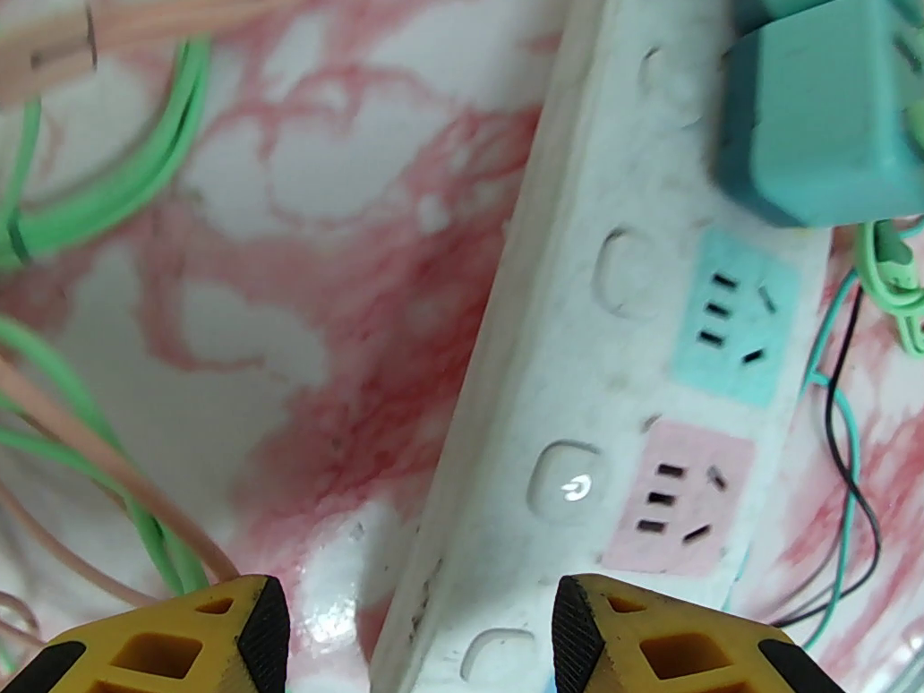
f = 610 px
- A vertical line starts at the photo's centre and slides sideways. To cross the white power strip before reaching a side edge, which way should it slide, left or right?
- Right.
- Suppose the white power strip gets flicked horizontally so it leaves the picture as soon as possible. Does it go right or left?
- Right.
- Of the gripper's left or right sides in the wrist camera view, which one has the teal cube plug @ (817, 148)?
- Right.
